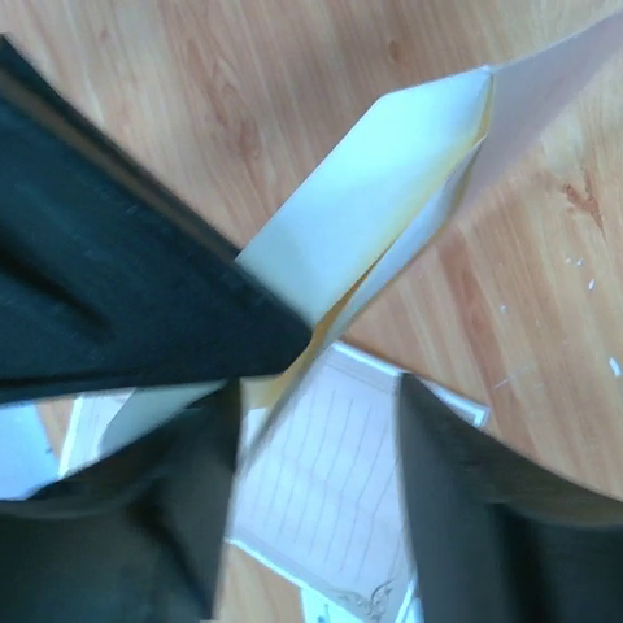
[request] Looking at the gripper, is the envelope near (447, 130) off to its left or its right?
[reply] right
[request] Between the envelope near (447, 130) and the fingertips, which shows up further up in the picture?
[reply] the envelope near (447, 130)
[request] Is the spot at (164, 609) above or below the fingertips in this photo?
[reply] below
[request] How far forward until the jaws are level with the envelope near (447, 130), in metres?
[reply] 0.005 m
